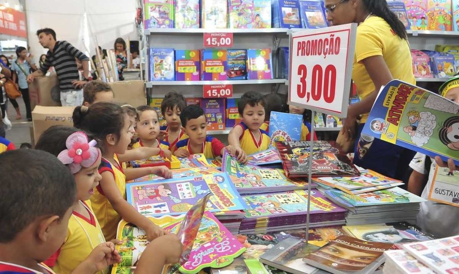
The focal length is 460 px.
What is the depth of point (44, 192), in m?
1.018
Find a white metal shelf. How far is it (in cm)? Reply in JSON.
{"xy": [217, 83], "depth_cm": 346.3}
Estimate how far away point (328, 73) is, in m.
1.239
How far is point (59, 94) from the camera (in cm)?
420.7
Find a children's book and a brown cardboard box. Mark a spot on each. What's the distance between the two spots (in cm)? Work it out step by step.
Children's book: at (184, 195), depth ≈ 154.1 cm
Brown cardboard box: at (50, 119), depth ≈ 290.5 cm
Difference in the image plane ≈ 102.6 cm
Depth difference = 290.5 - 154.1 = 136.4 cm
Distance = √(difference in the image plane² + depth difference²) = √(102.6² + 136.4²) = 170.7 cm
